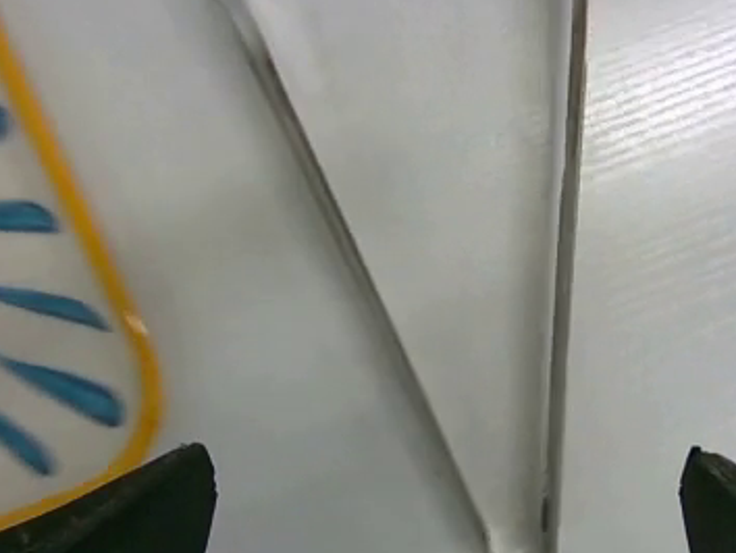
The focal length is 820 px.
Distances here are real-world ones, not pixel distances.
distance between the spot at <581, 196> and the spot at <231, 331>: 12.9 cm
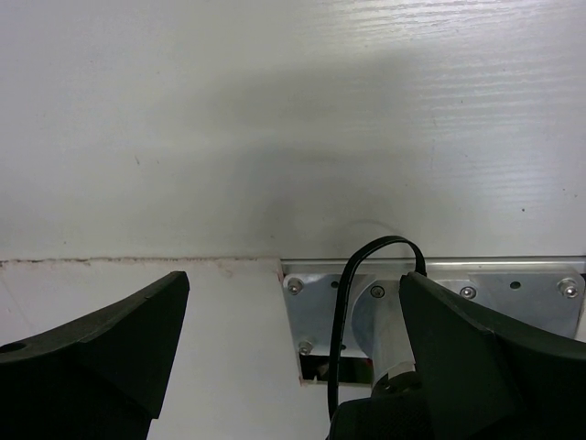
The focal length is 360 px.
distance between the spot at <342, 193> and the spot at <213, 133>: 9.6 cm
